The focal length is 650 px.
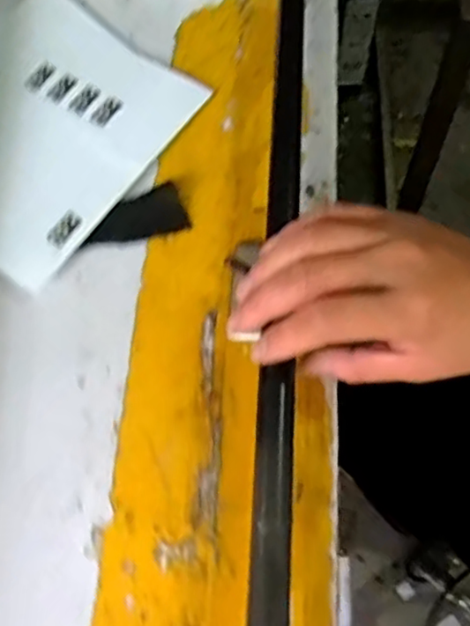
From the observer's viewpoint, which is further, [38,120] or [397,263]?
[38,120]

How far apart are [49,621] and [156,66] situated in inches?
12.62

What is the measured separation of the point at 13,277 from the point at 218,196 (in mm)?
124

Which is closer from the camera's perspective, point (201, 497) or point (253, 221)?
point (201, 497)

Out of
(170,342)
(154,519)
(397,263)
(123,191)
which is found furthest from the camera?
(123,191)

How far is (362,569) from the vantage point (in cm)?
95.8

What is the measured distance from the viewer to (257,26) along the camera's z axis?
424mm

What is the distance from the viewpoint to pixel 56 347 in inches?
13.97

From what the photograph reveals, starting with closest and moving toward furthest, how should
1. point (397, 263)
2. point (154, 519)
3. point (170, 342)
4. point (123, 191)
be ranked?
point (397, 263), point (154, 519), point (170, 342), point (123, 191)

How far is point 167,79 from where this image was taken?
406 mm

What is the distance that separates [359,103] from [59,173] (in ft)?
3.164

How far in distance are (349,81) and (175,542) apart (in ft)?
3.554

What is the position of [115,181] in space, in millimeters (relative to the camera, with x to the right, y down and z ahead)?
(-71, -78, 385)

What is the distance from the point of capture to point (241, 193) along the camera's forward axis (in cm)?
37.8

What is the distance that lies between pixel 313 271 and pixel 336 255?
1.3 centimetres

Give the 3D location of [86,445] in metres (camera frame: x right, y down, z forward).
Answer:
(-0.075, 0.067, 0.333)

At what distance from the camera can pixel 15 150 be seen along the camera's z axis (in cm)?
39.8

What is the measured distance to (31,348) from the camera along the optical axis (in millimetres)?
356

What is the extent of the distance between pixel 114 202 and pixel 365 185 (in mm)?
885

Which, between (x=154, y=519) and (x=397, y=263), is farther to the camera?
(x=154, y=519)

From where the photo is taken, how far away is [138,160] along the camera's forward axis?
39.1cm

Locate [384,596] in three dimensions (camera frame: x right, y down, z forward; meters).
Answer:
(0.223, 0.421, 0.966)

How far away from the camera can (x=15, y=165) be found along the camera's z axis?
394 millimetres
